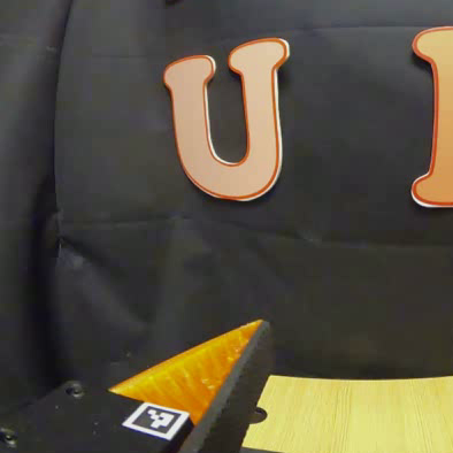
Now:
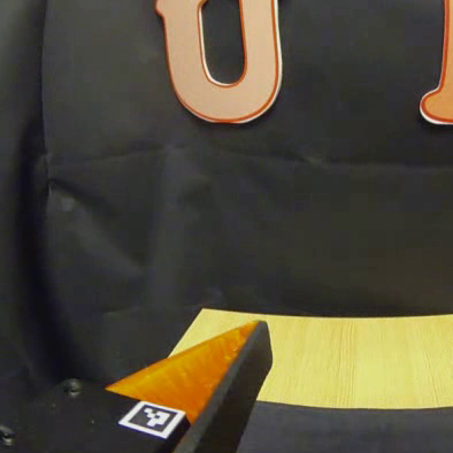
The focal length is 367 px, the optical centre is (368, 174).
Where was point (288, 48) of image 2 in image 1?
[287, 132]
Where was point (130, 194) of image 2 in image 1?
[138, 258]
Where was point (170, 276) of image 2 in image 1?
[174, 335]
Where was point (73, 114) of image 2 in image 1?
[84, 176]
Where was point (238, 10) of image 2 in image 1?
[241, 91]
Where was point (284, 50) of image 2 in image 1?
[284, 133]
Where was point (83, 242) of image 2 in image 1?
[90, 297]
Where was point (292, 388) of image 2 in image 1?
[288, 439]
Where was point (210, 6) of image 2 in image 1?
[215, 84]
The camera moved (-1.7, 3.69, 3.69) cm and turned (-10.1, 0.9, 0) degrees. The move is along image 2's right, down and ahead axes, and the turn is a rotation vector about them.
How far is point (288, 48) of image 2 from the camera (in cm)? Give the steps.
In image 1: (287, 132)
Lens distortion: too large to triangulate
Estimated depth ≈ 52.5 cm
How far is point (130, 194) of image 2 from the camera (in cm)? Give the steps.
In image 1: (138, 258)
Lens distortion: too large to triangulate
Estimated depth ≈ 61.2 cm
